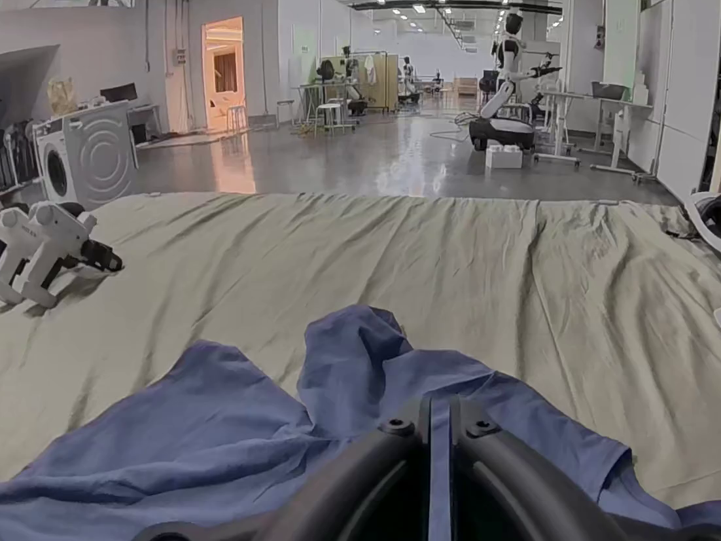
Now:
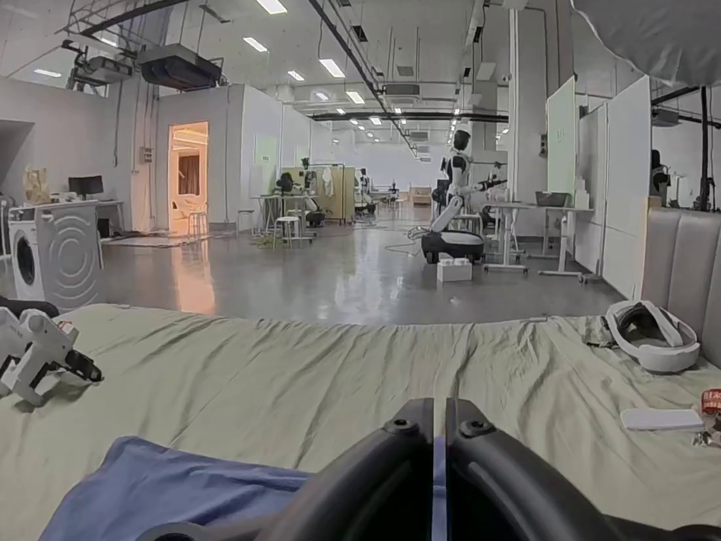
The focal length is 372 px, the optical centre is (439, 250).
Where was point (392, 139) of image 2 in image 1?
[436, 28]
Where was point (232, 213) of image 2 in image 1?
[271, 105]
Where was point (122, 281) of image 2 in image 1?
[160, 181]
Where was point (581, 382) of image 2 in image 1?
[666, 272]
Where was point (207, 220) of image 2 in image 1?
[246, 114]
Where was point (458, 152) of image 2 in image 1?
[510, 36]
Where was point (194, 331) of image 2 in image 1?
[227, 209]
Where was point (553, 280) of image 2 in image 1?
[605, 176]
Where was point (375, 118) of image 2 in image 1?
[419, 7]
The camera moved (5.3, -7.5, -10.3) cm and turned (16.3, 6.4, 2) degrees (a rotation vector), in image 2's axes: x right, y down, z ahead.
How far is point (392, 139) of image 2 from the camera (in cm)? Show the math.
Same point in image 1: (436, 28)
Lens distortion: too large to triangulate
Depth by eye ≈ 704.4 cm
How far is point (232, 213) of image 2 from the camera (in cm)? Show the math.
Same point in image 1: (271, 105)
Lens distortion: too large to triangulate
Depth by eye ≈ 624.6 cm
